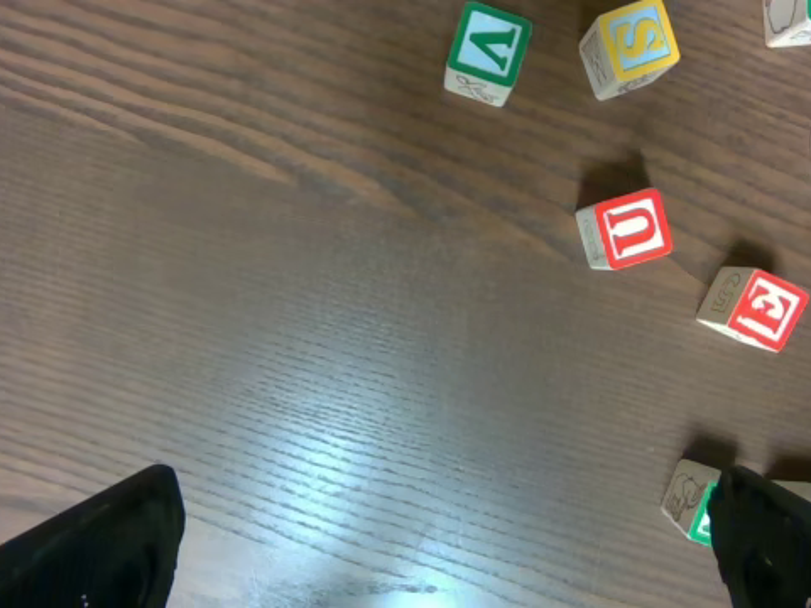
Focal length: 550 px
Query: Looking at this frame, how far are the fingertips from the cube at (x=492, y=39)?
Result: 20.2 centimetres
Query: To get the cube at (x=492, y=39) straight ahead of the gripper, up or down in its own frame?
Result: up
